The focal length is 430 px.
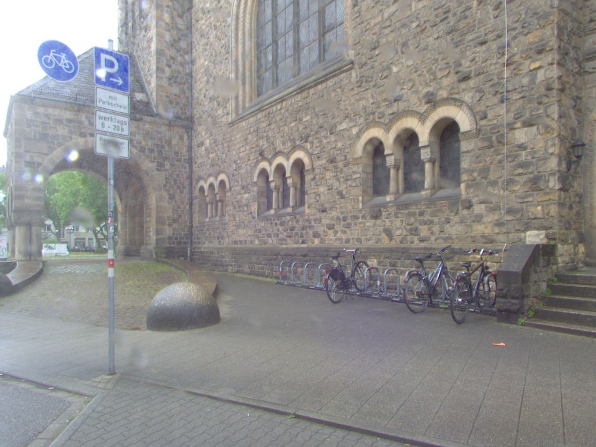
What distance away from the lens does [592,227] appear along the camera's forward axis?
26.2 feet

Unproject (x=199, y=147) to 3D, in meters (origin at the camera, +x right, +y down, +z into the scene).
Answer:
(-4.54, -3.35, 19.87)

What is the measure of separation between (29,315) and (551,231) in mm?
10140

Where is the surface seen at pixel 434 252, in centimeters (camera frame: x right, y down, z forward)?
(293, 60, 934)

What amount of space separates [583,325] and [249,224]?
11.5 metres

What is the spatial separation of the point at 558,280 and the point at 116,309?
8505 mm

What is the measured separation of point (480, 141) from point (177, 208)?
14.7 meters

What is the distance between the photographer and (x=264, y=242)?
49.6ft

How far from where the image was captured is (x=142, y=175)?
1984cm

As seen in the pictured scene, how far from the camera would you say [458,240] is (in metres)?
9.00

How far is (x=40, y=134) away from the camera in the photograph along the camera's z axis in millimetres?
16902

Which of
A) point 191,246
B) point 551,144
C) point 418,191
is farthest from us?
point 191,246

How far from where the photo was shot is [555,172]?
24.7 ft

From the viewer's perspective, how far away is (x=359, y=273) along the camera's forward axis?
10.3 metres

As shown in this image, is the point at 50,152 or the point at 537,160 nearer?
the point at 537,160

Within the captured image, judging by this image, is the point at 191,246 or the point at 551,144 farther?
the point at 191,246

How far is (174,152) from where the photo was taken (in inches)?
790

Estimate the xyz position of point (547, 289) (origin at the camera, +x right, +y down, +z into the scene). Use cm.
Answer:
(407, 104, 714)

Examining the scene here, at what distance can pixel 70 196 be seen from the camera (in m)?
67.3

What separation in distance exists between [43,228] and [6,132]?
7.54 m

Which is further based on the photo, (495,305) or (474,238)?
(474,238)

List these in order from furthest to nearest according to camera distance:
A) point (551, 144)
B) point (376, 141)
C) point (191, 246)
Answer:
1. point (191, 246)
2. point (376, 141)
3. point (551, 144)

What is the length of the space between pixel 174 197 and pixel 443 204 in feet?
45.4
